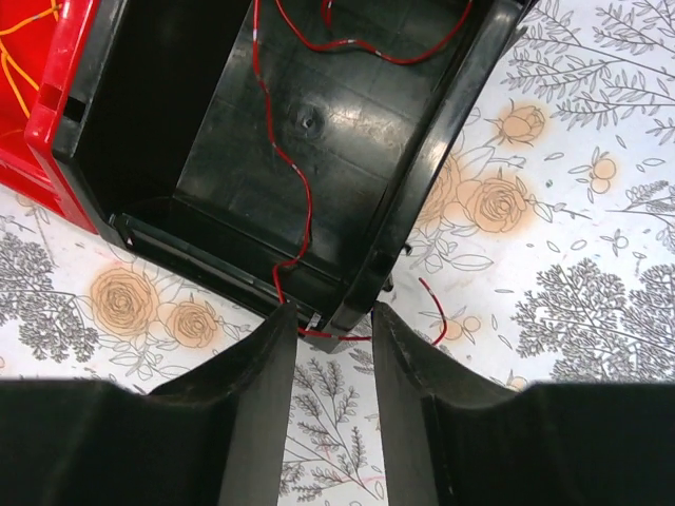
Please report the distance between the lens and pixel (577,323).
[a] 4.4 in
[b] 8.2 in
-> [b] 8.2 in
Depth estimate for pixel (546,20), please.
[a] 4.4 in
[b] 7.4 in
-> [b] 7.4 in
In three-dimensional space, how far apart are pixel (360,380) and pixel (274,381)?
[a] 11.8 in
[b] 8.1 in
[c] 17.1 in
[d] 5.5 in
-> [d] 5.5 in
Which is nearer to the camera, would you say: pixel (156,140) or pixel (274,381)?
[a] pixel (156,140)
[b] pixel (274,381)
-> [b] pixel (274,381)
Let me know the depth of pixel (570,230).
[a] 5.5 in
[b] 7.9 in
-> [b] 7.9 in
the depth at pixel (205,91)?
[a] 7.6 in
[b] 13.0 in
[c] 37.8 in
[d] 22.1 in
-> [a] 7.6 in
